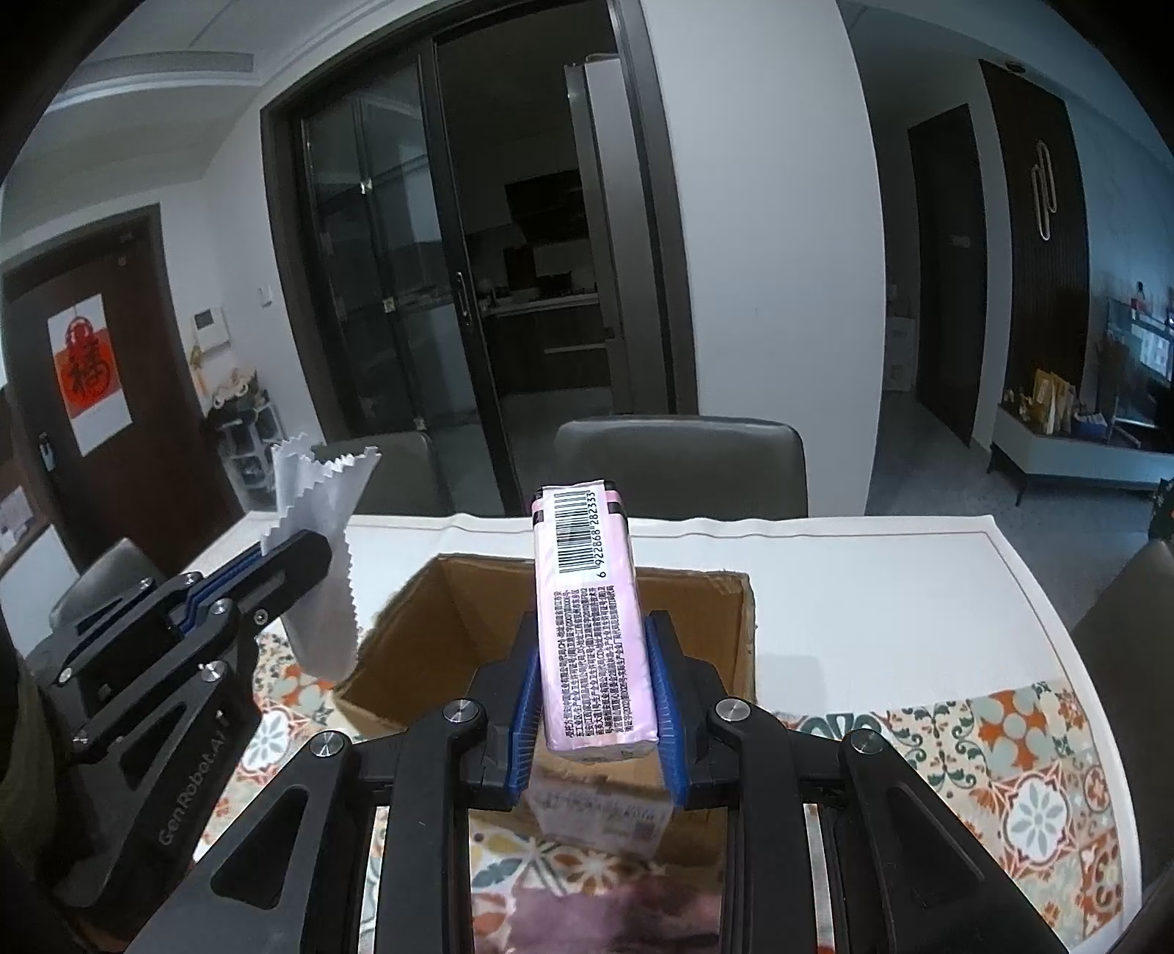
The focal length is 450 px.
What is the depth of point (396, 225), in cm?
129.2
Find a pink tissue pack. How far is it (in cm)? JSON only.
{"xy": [596, 684], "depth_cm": 9.7}
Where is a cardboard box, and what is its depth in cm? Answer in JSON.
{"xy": [454, 617], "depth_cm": 34.8}
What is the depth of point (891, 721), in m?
0.285
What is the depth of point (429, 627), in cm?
31.6
